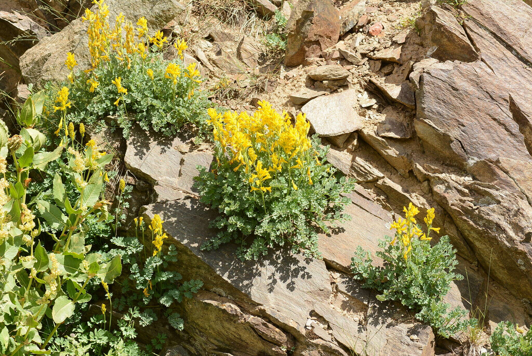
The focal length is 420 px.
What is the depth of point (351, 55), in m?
5.477
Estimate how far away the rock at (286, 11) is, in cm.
671.1
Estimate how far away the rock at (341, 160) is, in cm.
464.5
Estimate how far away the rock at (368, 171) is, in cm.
473.8
